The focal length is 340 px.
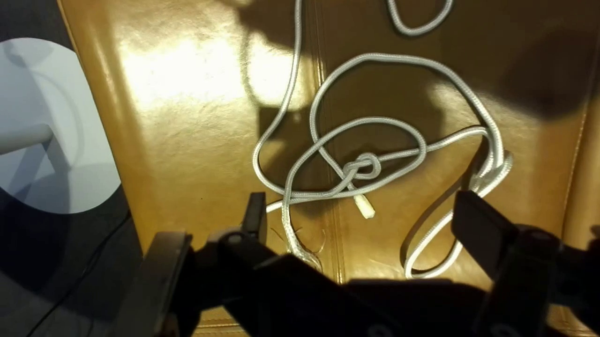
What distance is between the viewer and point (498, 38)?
274 millimetres

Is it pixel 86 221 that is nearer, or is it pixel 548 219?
pixel 548 219

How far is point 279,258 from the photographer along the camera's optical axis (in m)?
0.097

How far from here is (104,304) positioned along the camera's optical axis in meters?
1.335

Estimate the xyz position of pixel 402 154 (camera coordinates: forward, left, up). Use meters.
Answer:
(0.308, -0.093, 0.013)

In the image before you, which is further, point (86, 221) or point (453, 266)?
point (86, 221)

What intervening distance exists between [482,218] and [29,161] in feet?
4.722

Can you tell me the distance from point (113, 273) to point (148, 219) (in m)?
1.124

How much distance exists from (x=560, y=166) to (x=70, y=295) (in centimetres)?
161.2

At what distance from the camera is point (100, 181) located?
117.1 centimetres

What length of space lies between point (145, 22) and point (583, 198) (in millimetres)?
413

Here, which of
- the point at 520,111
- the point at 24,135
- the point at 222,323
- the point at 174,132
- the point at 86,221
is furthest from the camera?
the point at 86,221

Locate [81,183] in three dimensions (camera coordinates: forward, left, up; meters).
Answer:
(1.181, 0.748, -0.051)

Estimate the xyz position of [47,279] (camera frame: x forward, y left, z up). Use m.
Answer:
(1.333, 0.976, -0.430)

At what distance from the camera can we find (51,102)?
3.612 feet

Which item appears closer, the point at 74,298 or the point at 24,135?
the point at 24,135

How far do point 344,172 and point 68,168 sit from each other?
46.59 inches

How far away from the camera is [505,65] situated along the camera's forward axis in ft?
0.915

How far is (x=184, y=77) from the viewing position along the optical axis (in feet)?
1.031

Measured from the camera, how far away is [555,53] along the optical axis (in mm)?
271

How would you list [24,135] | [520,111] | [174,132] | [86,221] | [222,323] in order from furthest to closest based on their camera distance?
[86,221] → [24,135] → [222,323] → [174,132] → [520,111]

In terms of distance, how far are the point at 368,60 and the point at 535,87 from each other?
0.136 meters

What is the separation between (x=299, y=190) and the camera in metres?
0.338
